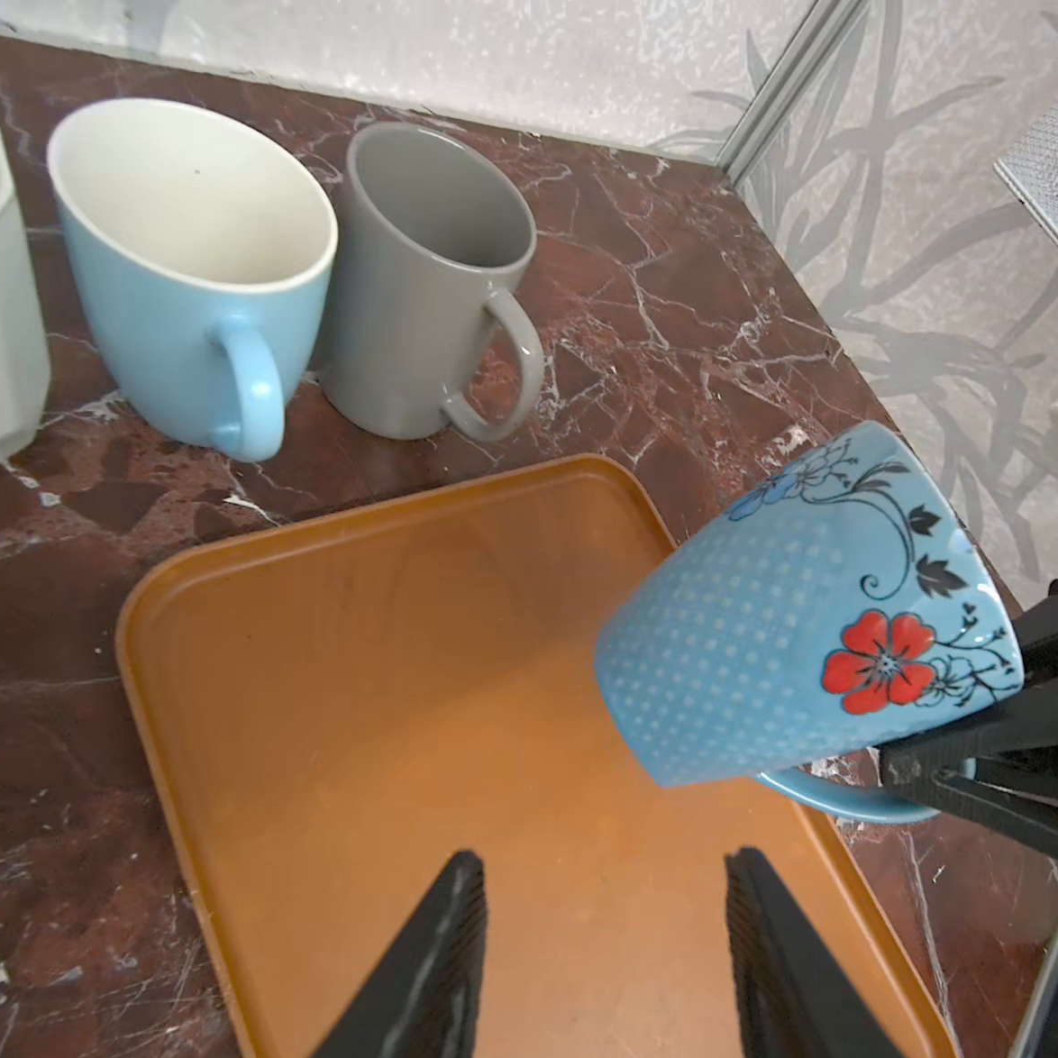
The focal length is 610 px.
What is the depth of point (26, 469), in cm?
23.6
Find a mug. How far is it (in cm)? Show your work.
Location: (802, 637)
Opposite edges: (656, 781), (980, 558)
Span in the image = √((980 - 656)² + (781 - 558)²) = 393 px
Physical span ≈ 10.5 cm
Distance = focal length × physical span / span in the image = 610 × 10.5 / 393 = 16.3 cm
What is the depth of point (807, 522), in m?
0.15
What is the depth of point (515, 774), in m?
0.27
